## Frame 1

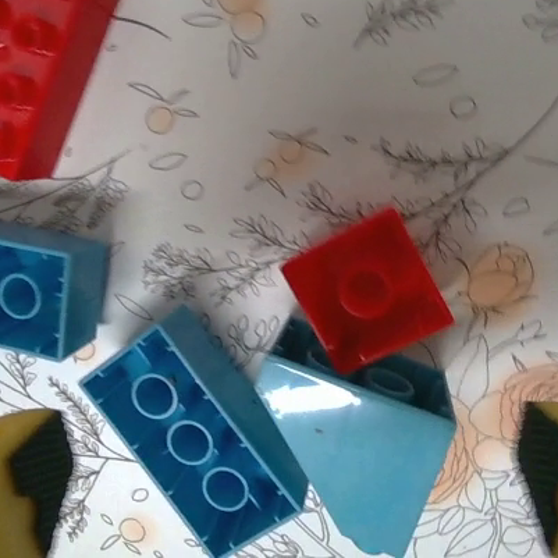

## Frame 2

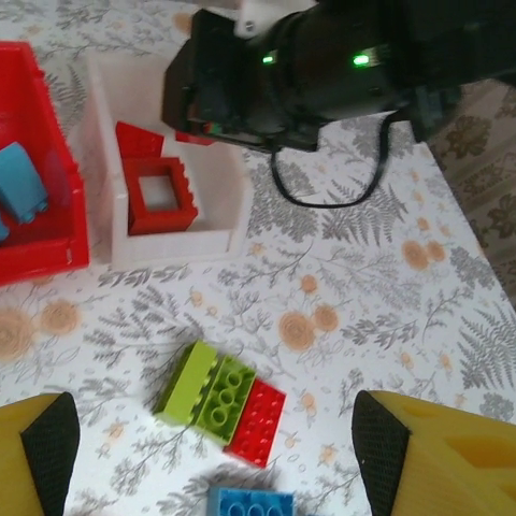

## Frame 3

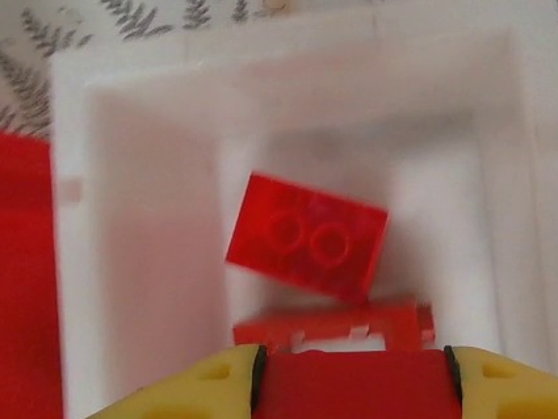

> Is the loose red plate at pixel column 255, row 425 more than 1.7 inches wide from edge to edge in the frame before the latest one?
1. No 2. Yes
1.
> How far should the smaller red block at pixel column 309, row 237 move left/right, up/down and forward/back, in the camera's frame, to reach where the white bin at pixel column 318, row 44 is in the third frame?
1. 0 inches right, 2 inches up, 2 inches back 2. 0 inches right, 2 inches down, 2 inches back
1.
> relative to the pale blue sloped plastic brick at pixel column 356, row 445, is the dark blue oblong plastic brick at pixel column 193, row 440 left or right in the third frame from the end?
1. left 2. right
1.
